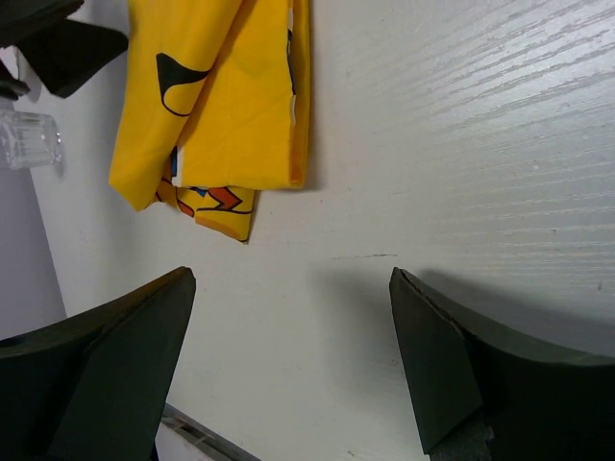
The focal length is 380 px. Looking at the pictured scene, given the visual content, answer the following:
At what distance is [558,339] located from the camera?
12.3cm

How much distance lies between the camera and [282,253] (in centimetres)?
21.8

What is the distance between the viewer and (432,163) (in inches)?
5.62

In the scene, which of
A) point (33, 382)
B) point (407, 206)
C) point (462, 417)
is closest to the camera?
point (33, 382)

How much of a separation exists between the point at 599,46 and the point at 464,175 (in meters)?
0.050

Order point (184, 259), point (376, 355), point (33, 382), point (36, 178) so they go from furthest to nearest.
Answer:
point (36, 178)
point (184, 259)
point (376, 355)
point (33, 382)

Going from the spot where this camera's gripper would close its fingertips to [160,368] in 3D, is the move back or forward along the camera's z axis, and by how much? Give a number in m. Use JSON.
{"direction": "back", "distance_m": 0.032}

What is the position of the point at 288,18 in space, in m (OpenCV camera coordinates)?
(-0.008, -0.095, 0.163)

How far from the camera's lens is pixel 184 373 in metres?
0.357

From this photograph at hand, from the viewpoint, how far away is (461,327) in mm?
89

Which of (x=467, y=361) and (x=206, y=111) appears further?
(x=206, y=111)

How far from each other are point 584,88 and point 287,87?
11.0 cm

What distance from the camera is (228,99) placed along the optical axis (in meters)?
0.194

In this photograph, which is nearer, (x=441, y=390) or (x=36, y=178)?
(x=441, y=390)

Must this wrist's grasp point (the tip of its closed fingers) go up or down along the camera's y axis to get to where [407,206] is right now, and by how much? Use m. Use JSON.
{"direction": "up", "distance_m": 0.029}

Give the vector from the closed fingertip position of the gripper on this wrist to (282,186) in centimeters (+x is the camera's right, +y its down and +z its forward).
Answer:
(-0.5, -4.0, 3.0)

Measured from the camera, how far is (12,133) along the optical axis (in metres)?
0.472

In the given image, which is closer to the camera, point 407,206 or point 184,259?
point 407,206

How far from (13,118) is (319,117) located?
0.495 m

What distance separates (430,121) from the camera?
0.459ft

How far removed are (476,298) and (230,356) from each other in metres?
0.203

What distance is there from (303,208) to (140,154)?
0.116m

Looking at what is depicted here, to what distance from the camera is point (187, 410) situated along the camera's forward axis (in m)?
0.370

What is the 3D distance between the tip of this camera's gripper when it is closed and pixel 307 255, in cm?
5.3

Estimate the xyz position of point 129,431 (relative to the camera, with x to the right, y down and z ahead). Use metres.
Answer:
(-0.047, 0.051, 0.097)

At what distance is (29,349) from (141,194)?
207 mm

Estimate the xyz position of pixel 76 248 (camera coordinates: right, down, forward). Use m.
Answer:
(-0.350, 0.018, 0.565)
